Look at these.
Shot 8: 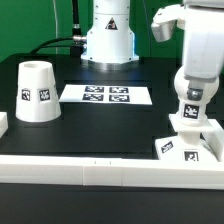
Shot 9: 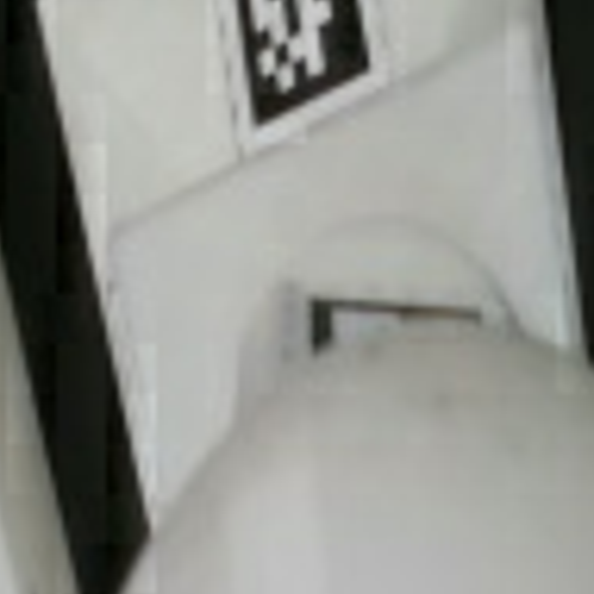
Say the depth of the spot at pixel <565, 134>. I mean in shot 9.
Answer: I'd say 19.3 centimetres.
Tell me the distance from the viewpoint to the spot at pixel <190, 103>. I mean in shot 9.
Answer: I'd estimate 17.9 centimetres.
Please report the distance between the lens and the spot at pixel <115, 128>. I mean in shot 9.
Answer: I'd estimate 18.1 centimetres.
